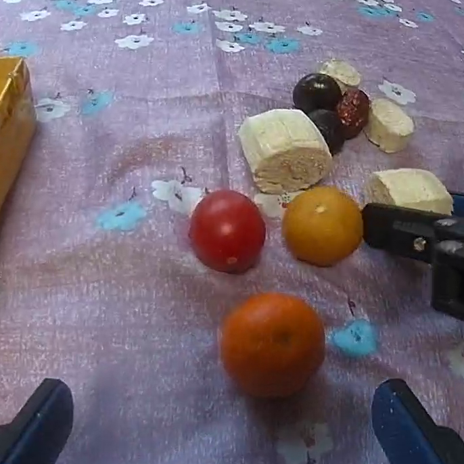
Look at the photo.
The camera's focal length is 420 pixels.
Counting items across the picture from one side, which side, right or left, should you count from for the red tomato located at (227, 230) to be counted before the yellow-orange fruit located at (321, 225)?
left
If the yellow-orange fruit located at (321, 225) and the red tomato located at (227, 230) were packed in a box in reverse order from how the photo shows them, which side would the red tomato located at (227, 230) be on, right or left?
right
